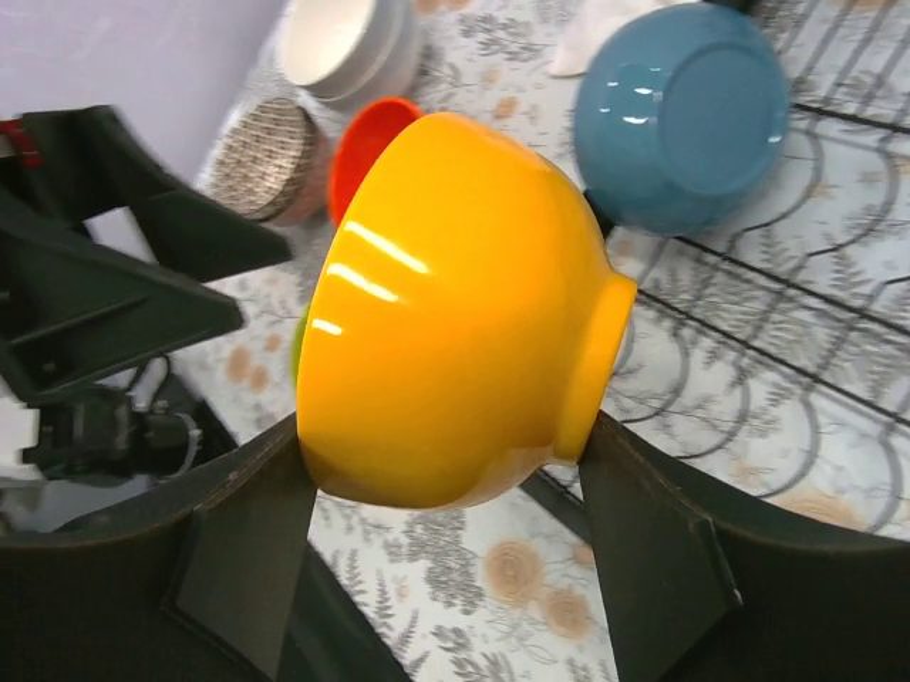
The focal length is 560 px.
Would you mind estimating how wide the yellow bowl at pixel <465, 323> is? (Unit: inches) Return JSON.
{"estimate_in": 2.6}

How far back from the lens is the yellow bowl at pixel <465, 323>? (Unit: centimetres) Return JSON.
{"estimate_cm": 11.1}

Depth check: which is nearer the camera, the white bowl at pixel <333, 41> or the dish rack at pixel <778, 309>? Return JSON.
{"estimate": "dish rack"}

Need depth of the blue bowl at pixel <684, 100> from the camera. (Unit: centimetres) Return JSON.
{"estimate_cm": 25.4}

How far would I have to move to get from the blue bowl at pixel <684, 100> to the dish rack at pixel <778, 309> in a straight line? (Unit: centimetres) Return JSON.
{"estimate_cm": 12.7}

